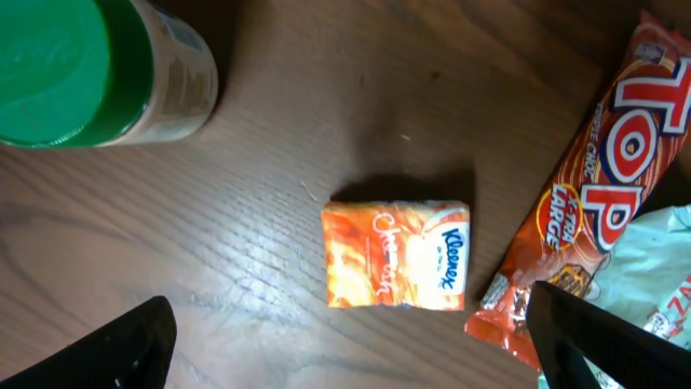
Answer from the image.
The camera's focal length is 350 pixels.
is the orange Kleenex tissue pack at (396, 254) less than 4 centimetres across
no
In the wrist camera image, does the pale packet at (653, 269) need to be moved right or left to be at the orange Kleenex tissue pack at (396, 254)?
left
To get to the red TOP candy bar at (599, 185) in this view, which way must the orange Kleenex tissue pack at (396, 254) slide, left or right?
right
